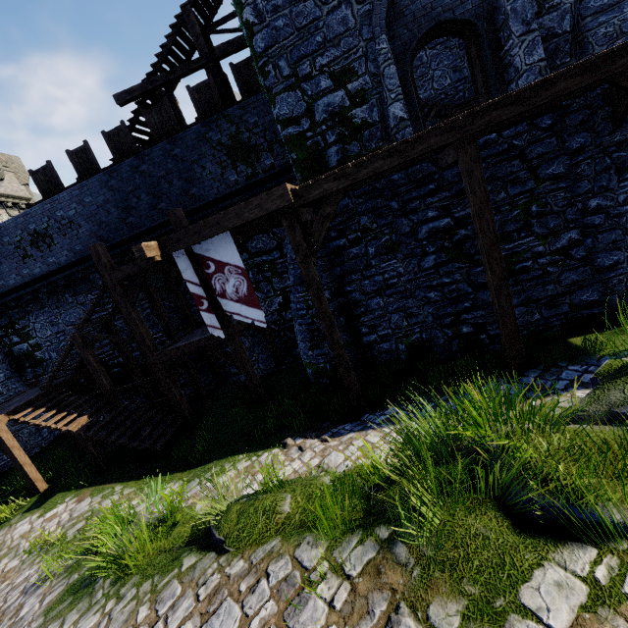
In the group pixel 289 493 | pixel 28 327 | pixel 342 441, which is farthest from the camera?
pixel 28 327

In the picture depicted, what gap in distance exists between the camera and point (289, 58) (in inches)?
346

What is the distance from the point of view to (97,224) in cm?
1303

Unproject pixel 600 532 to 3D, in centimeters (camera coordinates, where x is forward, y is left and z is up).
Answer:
(199, -181, -138)

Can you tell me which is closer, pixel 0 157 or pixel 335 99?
pixel 335 99

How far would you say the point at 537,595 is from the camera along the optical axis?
1913 millimetres

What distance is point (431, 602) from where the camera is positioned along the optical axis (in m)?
2.15

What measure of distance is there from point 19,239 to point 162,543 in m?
15.1

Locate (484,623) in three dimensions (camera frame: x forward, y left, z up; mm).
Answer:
(1915, -1038, -1888)

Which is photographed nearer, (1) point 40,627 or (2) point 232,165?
(1) point 40,627

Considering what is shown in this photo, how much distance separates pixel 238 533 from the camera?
3826 mm

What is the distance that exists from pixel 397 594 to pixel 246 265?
12.3 meters

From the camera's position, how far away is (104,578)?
4.79 metres

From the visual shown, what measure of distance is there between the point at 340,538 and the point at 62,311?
17.2 meters

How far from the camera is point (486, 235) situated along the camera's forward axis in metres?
6.71

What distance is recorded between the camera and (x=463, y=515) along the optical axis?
2.52 meters

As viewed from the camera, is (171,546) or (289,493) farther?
(171,546)

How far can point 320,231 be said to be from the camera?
736cm

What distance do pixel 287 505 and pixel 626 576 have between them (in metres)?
3.09

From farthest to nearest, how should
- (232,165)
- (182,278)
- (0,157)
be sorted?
(0,157) > (182,278) > (232,165)

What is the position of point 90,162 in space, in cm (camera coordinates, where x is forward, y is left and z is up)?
(1330, 946, 642)

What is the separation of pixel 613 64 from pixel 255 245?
10915 millimetres

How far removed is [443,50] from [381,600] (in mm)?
19431
